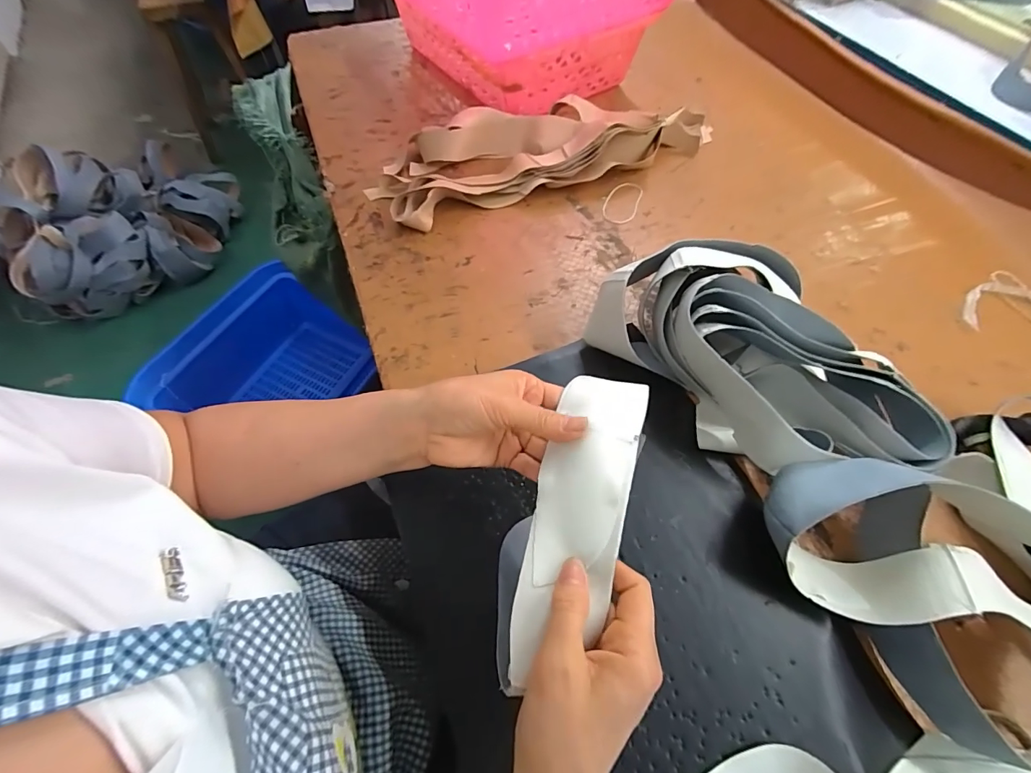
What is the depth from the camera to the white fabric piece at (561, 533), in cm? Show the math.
Edges: (584, 376), (521, 696)
True size across the line of sight ~ 22.1 cm
Size in pixels = sqrt((584 - 521)**2 + (696 - 376)**2) = 326 px
Focal length ~ 430 px
Depth = focal length * true size / size in pixels = 430 * 22.1 / 326 = 29.2 cm
